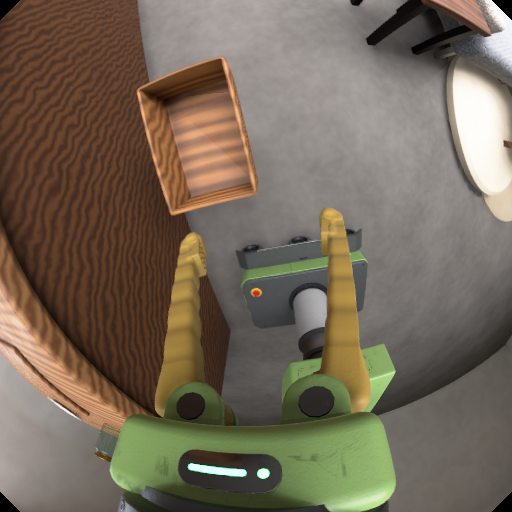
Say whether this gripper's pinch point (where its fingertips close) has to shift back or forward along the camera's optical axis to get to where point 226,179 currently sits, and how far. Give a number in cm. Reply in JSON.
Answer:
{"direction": "forward", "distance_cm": 30.1}

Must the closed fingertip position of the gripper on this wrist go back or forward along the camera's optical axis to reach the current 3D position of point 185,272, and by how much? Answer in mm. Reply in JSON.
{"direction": "back", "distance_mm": 50}

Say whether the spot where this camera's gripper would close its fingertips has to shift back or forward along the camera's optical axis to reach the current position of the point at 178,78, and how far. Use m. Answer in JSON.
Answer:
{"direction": "forward", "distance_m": 0.108}

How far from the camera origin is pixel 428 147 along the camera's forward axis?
0.76 m

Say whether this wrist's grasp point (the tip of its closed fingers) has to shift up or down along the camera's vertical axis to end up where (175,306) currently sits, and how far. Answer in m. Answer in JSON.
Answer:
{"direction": "down", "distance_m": 0.044}

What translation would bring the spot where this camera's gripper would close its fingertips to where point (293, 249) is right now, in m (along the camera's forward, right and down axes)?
(0.751, 0.163, -0.010)

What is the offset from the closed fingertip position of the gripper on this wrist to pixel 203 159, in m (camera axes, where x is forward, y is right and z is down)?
(0.277, -0.128, -0.209)

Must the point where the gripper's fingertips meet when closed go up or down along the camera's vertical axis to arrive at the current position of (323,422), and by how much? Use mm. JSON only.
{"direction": "down", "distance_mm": 51}

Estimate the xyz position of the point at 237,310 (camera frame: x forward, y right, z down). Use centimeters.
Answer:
(131.0, -11.9, 34.9)

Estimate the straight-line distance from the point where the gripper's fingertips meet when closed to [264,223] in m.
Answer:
0.87

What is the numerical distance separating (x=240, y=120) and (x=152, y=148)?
173 mm

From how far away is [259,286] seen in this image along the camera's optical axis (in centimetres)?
92.0

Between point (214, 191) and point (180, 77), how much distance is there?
28.0cm

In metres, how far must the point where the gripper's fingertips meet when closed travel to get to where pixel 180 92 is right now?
0.44

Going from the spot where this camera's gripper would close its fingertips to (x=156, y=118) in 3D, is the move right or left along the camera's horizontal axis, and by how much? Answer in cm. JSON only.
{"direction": "left", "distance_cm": 21.1}

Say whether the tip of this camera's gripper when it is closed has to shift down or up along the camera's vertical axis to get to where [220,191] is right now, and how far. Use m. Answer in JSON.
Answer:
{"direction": "up", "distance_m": 0.130}

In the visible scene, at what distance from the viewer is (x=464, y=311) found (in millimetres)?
1375

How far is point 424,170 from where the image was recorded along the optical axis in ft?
2.72

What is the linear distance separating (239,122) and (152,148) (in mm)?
170

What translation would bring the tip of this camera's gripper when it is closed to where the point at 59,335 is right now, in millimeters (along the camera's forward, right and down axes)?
(68, -360, 164)
